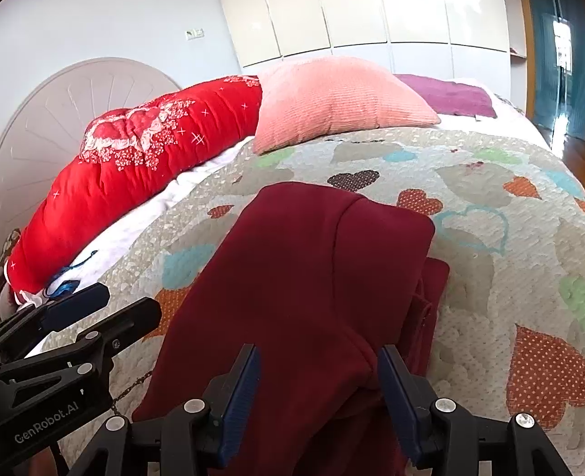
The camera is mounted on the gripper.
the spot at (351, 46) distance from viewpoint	65.7 in
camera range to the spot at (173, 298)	11.8 in
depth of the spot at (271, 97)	23.7 in
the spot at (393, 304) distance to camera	6.2 in
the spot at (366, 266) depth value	7.1 in
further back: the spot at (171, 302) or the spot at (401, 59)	the spot at (401, 59)
